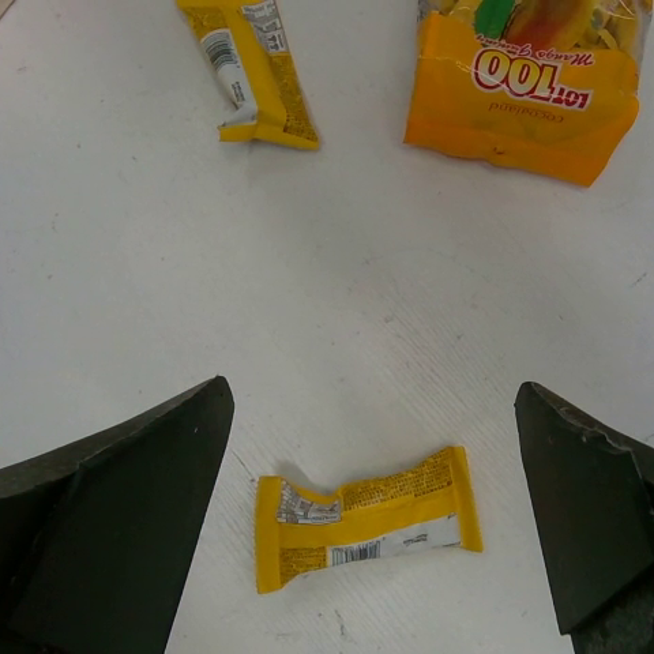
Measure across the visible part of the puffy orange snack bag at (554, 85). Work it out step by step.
Physical size ~ 12.6 cm
Endpoints: (418, 70), (636, 94)
Size in the image = sqrt((636 - 418)**2 + (94 - 70)**2) = 219 px
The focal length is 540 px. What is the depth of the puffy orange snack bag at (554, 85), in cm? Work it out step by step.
Distance from the camera = focal length * physical size / size in the image = 540 * 12.6 / 219 = 31.1 cm
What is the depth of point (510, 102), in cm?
30.1
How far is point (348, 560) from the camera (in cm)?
30.0
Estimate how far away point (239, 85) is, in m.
0.326
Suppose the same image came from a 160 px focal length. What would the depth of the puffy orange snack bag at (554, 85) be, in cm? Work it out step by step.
Distance from the camera = focal length * physical size / size in the image = 160 * 12.6 / 219 = 9.2 cm
